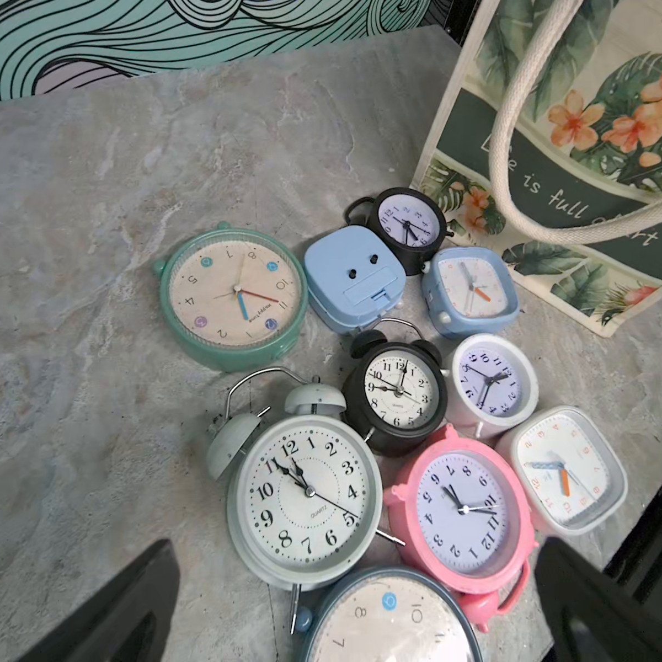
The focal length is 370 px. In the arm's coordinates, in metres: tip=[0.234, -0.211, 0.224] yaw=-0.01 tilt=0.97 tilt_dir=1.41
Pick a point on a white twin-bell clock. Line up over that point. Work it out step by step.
White twin-bell clock: at (304, 498)
Spot straight below the gripper: (302, 548)
Error right in the picture ≈ 0.000 m
Error up in the picture ≈ 0.029 m
Picture right, in the arm's axes = (cos(yaw), sin(yaw)) = (cos(-0.01), sin(-0.01)) = (1.000, -0.010)
Picture up, in the arm's axes = (-sin(yaw), cos(yaw)) = (0.010, 1.000)
Move = error right · picture right + error up · picture up = 0.000 · (1.000, -0.010) + 0.029 · (0.010, 1.000) = (0.000, 0.029) m
Target = tip + move = (0.234, -0.211) + (0.000, 0.029) = (0.234, -0.182) m
Length of the move = √(0.000² + 0.029²) = 0.029 m
Lined up already (within 0.02 m)? 0.029 ≥ 0.02, so no
